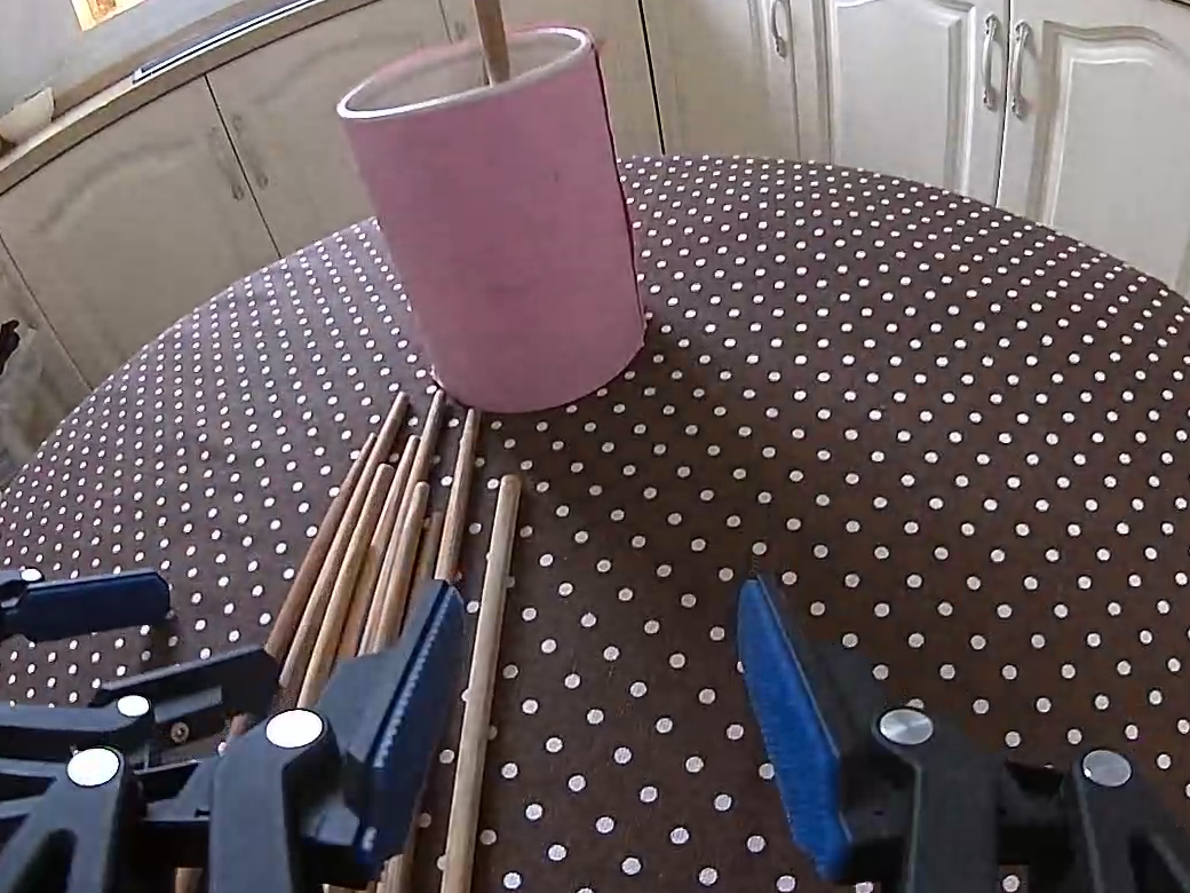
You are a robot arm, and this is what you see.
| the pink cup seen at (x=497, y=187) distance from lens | 194 millimeters. |
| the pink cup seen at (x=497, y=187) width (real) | 78 millimeters. |
